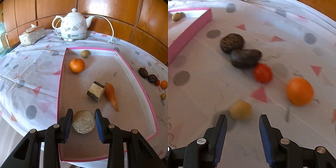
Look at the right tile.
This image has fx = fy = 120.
(1) the small yellow fruit at pixel (241, 110) how wide
A rough figure will do.
Solution: 0.03 meters.
(2) Can the hand, opened 0.012 meters, get around the red tomato at pixel (263, 73)?
Solution: No.
(3) I need to know which of the small yellow fruit at pixel (241, 110) and the red tomato at pixel (263, 73) is farther from the camera.
Solution: The red tomato.
